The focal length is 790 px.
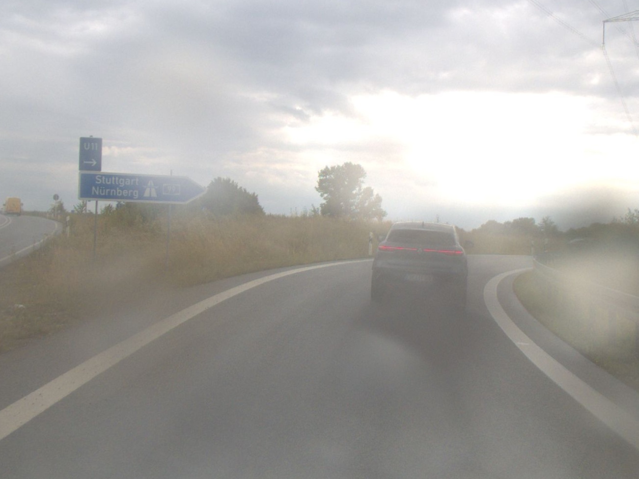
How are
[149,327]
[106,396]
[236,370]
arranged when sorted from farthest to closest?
[149,327]
[236,370]
[106,396]

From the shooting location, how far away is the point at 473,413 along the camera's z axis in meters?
6.41

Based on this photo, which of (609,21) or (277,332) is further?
(277,332)

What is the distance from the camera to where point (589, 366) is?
8757mm

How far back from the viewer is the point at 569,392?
7467 mm

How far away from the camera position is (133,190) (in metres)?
22.3

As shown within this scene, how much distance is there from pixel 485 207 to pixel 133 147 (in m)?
12.4

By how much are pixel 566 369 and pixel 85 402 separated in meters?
5.10

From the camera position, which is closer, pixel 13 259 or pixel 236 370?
pixel 236 370

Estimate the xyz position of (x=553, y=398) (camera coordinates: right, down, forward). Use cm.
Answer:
(212, 138, 717)

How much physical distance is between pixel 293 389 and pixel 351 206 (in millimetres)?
6866

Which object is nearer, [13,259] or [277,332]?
[13,259]

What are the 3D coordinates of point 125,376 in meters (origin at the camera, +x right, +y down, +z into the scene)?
(-1.72, 1.16, 7.14)

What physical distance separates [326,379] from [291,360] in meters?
0.79

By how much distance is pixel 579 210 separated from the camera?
29.2 feet

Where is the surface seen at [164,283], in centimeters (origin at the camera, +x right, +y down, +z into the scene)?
(-313, 86, 1622)

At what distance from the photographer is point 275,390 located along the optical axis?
6.93 metres

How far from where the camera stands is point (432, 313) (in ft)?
44.2

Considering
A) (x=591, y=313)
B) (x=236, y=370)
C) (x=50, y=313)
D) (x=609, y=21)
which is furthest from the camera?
(x=591, y=313)

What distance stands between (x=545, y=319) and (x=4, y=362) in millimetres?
8594

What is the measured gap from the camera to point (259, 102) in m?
22.7

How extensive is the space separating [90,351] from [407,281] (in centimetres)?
655

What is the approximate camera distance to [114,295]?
14090 mm
